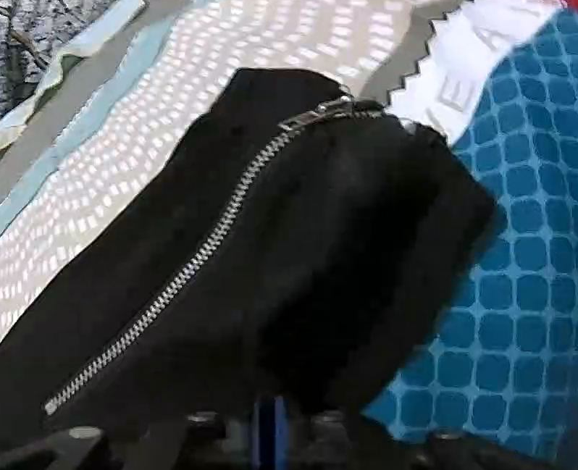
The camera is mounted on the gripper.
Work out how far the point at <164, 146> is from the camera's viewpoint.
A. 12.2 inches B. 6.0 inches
A
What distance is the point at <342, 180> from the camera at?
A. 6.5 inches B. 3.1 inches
A
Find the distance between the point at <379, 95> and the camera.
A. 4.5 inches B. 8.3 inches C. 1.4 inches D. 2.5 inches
B
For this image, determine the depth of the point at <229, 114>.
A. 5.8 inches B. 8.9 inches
B
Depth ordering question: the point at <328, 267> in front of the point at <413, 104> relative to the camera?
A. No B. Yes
B
